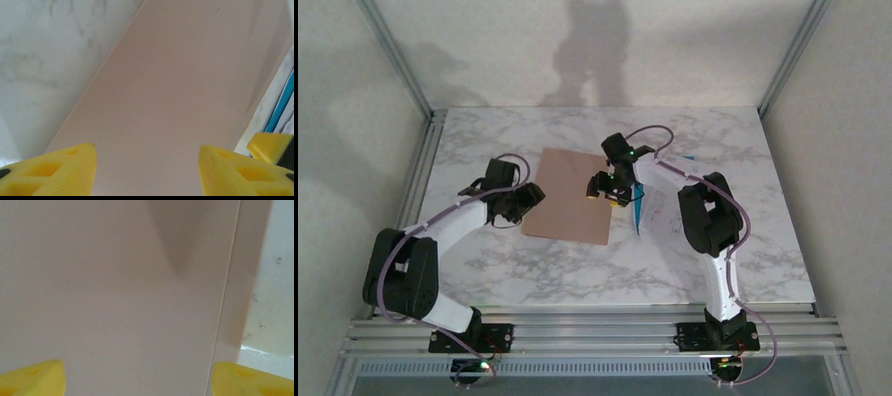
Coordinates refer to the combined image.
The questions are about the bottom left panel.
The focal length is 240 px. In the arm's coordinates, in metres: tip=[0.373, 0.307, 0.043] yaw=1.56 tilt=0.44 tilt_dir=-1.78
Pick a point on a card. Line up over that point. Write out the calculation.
Card: at (95, 255)
Where the gripper would land: (162, 336)
Error right in the image ~ -0.035 m
Error up in the image ~ 0.039 m
Image right, in the arm's axes = (cos(yaw), sin(yaw)) = (cos(1.56), sin(1.56)) = (0.011, 1.000)
Image up, in the arm's axes = (-sin(yaw), cos(yaw)) = (-1.000, 0.011)
Move = error right * image right + error up * image up = -0.035 * (0.011, 1.000) + 0.039 * (-1.000, 0.011) = (-0.039, -0.035) m
New position = tip + move = (0.373, 0.307) + (-0.039, -0.035) = (0.334, 0.272) m
Length of the move = sqrt((-0.039)**2 + (-0.035)**2) = 0.052 m
Already lined up (within 0.02 m)? 0.052 >= 0.02, so no
